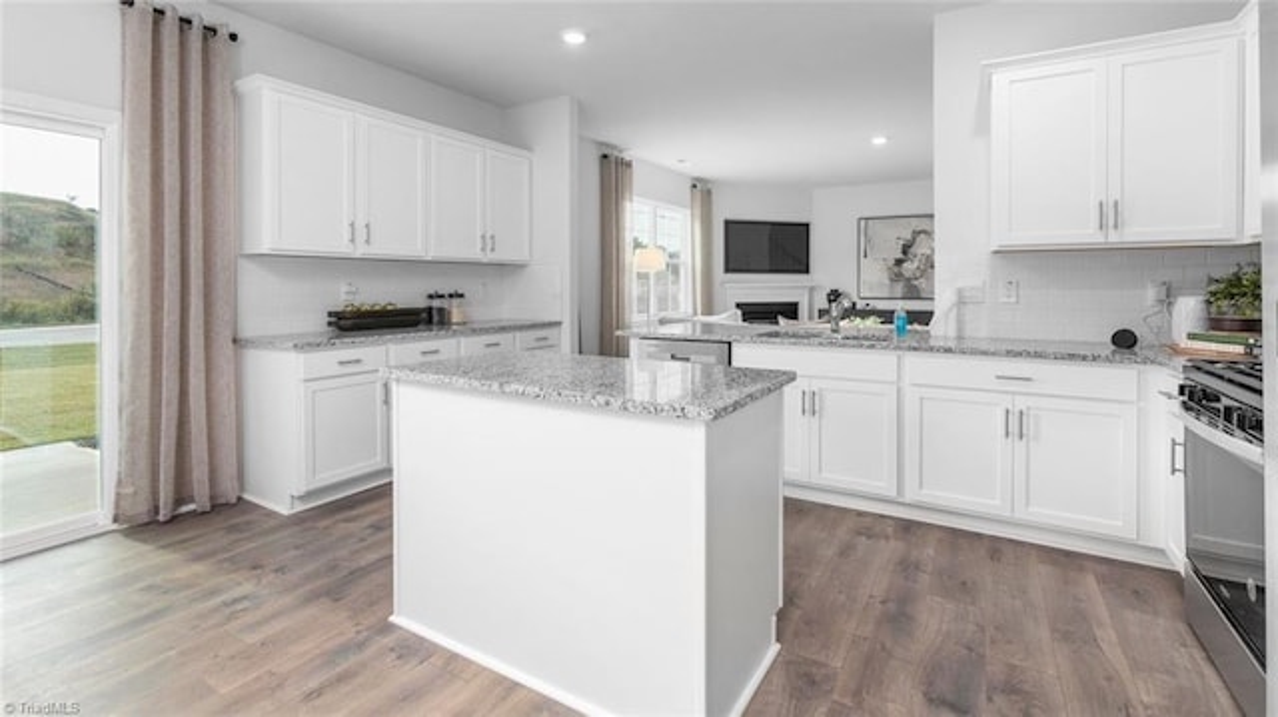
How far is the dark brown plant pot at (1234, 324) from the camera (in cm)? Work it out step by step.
Endpoints: (1207, 323), (1261, 324)
True span ≈ 21.5 cm
Span in pixels = √((1261 - 1207)² + (324 - 323)²) = 54 px
Focal length ≈ 670 px
Depth = focal length · true span / span in pixels = 670 · 21.5 / 54 = 266.8 cm
